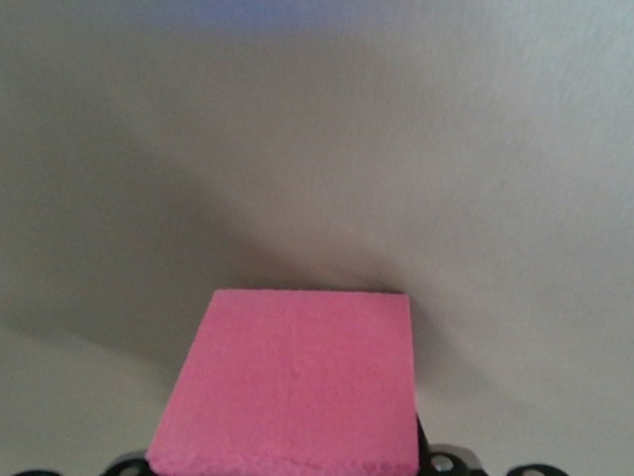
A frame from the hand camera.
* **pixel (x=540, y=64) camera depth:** 11.4 cm
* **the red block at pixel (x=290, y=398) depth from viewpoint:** 12.0 cm
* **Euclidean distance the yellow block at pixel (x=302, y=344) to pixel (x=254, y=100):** no yellow block in this image
